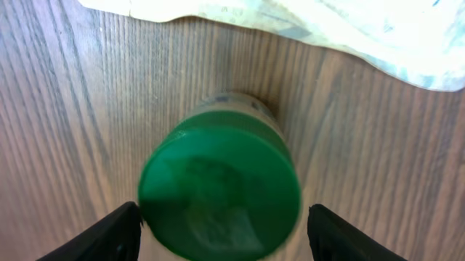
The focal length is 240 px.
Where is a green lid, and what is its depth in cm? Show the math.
Location: (220, 192)
Opposite edges: (139, 185), (298, 185)
Size in the image = 298 - 139 = 159 px
True size ≈ 5.7 cm
Distance = focal length × true size / size in the image = 240 × 5.7 / 159 = 8.6 cm
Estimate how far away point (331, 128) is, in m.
0.167
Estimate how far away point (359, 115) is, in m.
0.163
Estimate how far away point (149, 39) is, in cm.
15.8
